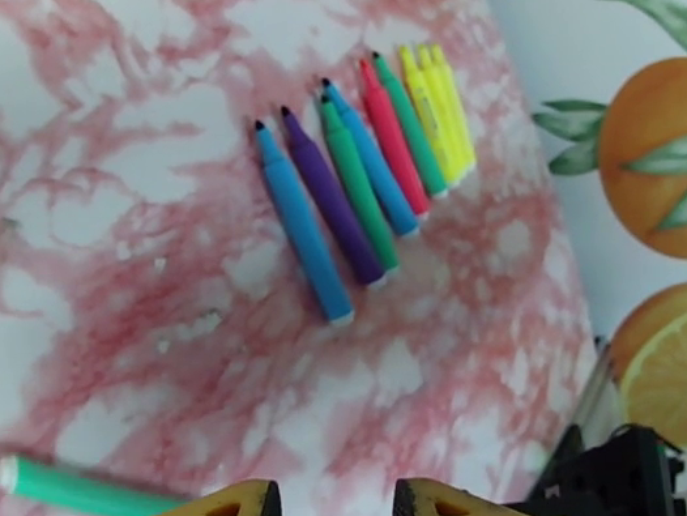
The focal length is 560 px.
**Along the horizontal axis of the image, is the green pen at <421, 149> left or right of the thin green plastic marker at <31, 480>?
[A] left
[B] right**
B

**Is the thin green plastic marker at <31, 480> at a larger or smaller distance from the camera than the red marker at <376, 102>? Choose farther or closer.
[A] farther
[B] closer**
B

**Judging by the picture, is the gripper right of the red marker at <376, 102> or left of it?
[A] right
[B] left**
B

